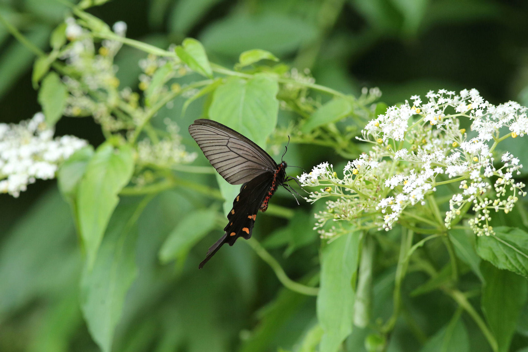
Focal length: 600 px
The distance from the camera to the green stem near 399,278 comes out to 12.2 inches.
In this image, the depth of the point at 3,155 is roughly 14.1 inches.
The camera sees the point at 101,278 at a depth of 14.8 inches.
